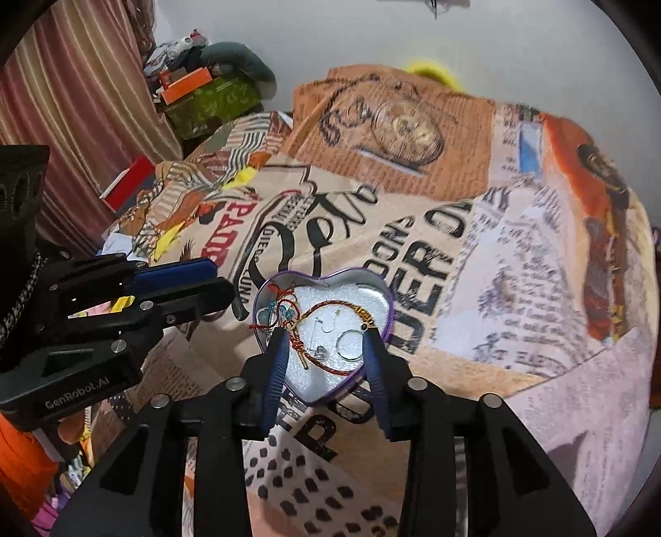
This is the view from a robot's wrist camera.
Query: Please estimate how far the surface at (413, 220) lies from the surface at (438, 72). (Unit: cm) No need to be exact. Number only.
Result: 111
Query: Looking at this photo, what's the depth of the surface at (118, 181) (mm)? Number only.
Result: 783
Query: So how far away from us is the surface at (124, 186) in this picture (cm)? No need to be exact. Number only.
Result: 81
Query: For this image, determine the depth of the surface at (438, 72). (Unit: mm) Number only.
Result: 788
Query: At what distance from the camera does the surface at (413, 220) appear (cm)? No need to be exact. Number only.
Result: 22
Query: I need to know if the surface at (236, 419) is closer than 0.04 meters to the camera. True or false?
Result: false
